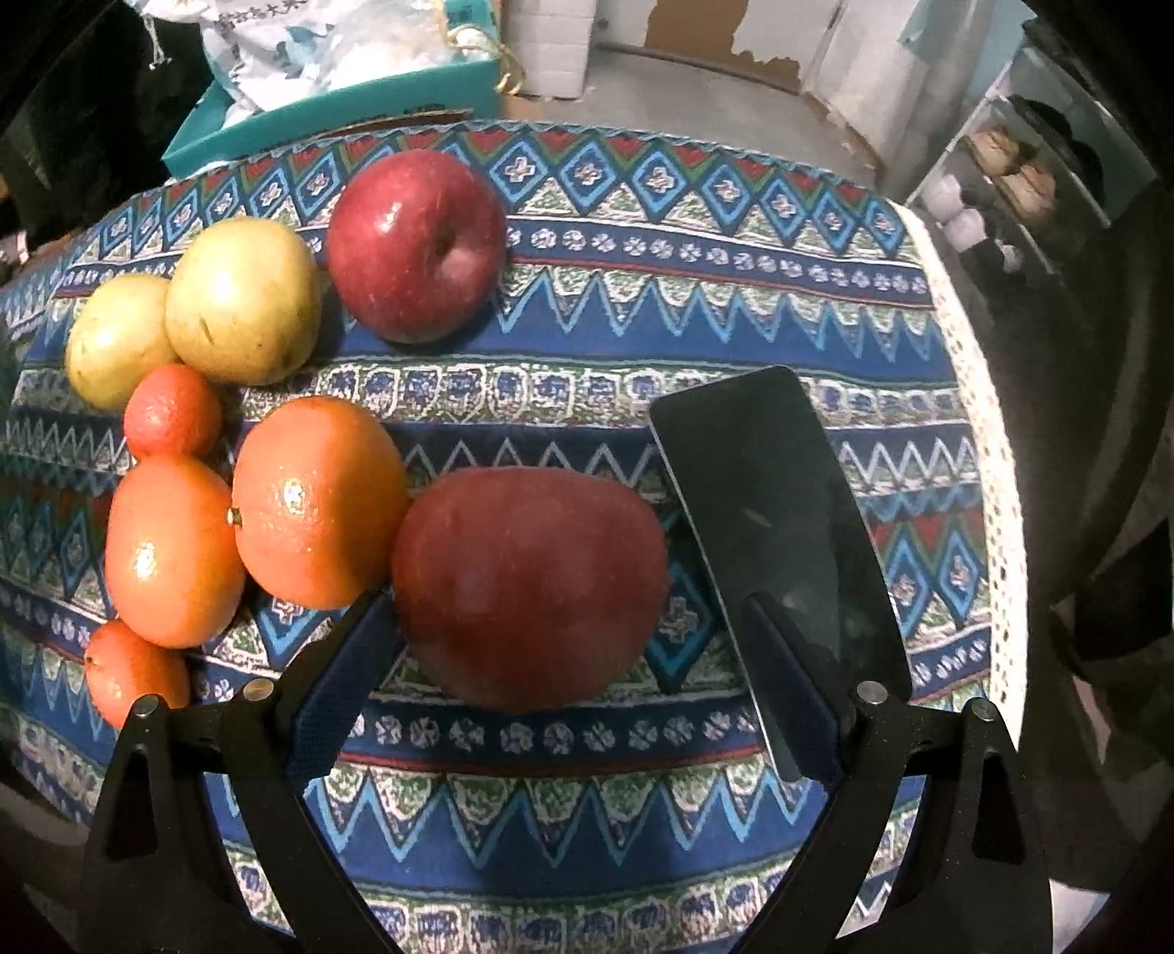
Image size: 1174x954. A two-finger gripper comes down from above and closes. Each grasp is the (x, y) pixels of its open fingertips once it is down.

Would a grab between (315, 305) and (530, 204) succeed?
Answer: Yes

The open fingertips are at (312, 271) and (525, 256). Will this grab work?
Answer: Yes

